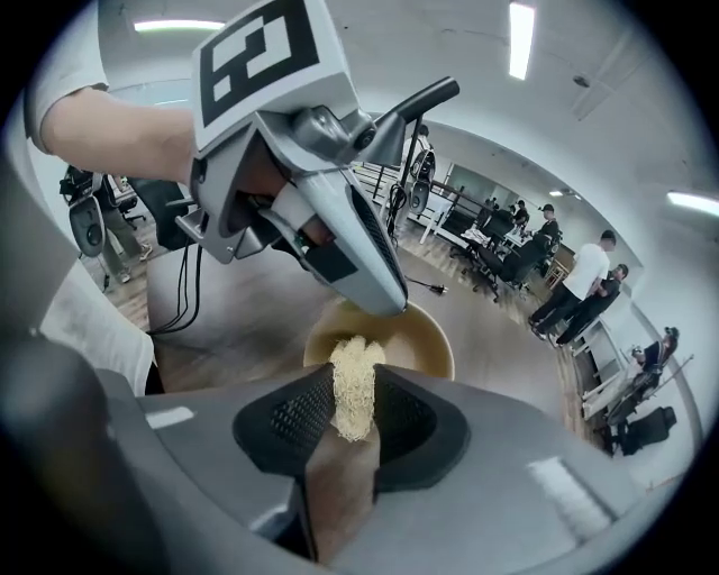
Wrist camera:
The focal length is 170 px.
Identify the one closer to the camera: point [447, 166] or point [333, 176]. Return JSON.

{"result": "point [333, 176]"}

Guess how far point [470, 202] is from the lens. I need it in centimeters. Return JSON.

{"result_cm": 299.3}

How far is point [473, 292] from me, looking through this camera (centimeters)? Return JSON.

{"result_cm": 56.5}

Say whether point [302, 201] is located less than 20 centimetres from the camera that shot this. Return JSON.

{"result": true}

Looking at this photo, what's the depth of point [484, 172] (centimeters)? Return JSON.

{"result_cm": 288.2}

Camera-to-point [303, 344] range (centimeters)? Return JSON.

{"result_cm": 28.7}

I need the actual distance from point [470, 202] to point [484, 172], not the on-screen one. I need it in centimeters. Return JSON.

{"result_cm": 94.5}

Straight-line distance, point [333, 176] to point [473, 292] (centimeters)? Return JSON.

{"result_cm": 66.0}

